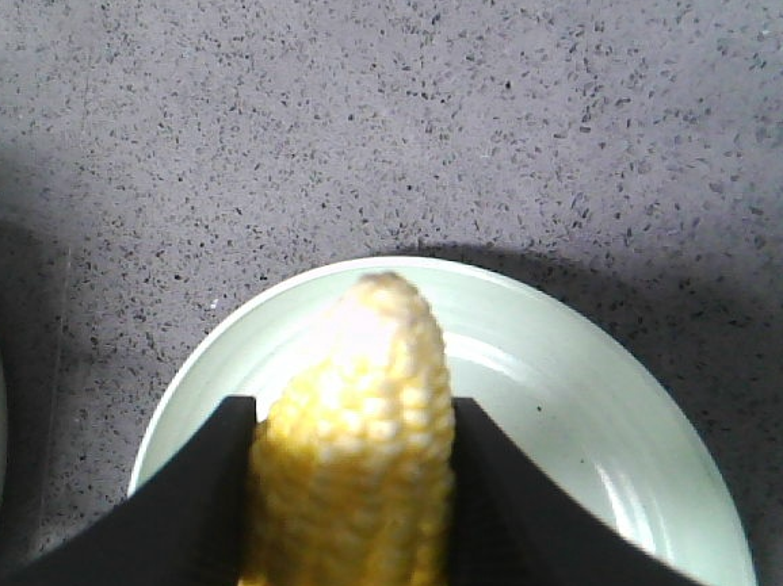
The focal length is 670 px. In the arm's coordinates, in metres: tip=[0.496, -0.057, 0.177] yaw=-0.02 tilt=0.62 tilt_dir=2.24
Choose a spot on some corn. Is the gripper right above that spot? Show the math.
Corn: at (350, 482)
Where the gripper would land: (353, 445)
Offset right in the image ~ 0.010 m
Offset up in the image ~ -0.002 m
Image right, in the arm's axes = (cos(yaw), sin(yaw)) = (cos(-0.02), sin(-0.02)) = (1.000, -0.020)
Image up, in the arm's axes = (-sin(yaw), cos(yaw)) = (0.020, 1.000)
Move = offset right * image right + offset up * image up = 0.010 * (1.000, -0.020) + (-0.002) * (0.020, 1.000) = (0.010, -0.002) m
New position = tip + move = (0.496, -0.057) + (0.010, -0.002) = (0.506, -0.059) m
Length of the move = sqrt(0.010**2 + (-0.002)**2) = 0.010 m
Lined up (within 0.02 m)? 0.010 < 0.02, so yes
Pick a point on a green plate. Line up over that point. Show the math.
Green plate: at (583, 408)
Where the gripper would land: (353, 445)
Offset right in the image ~ 0.032 m
Offset up in the image ~ 0.001 m
Image right, in the arm's axes = (cos(yaw), sin(yaw)) = (cos(-0.02), sin(-0.02)) = (1.000, -0.020)
Image up, in the arm's axes = (-sin(yaw), cos(yaw)) = (0.020, 1.000)
Move = offset right * image right + offset up * image up = 0.032 * (1.000, -0.020) + 0.001 * (0.020, 1.000) = (0.032, 0.000) m
New position = tip + move = (0.496, -0.057) + (0.032, 0.000) = (0.528, -0.057) m
Length of the move = sqrt(0.032**2 + 0.000**2) = 0.032 m
Lined up already (within 0.02 m)? 0.032 >= 0.02, so no
